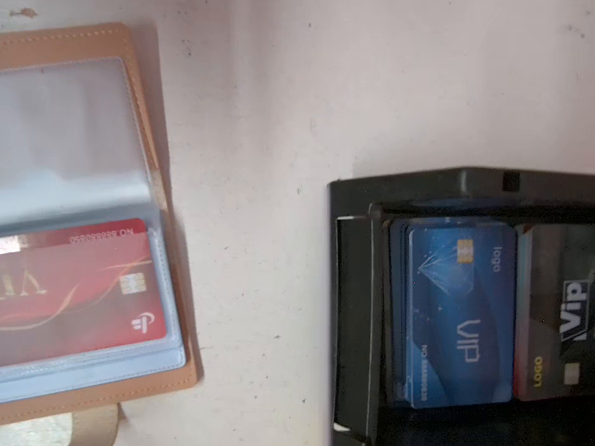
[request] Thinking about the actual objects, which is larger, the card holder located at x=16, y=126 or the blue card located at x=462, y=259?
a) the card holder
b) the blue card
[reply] a) the card holder
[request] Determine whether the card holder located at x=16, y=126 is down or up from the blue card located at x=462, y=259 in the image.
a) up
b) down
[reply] a) up
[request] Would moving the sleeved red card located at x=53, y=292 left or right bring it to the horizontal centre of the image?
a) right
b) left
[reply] a) right
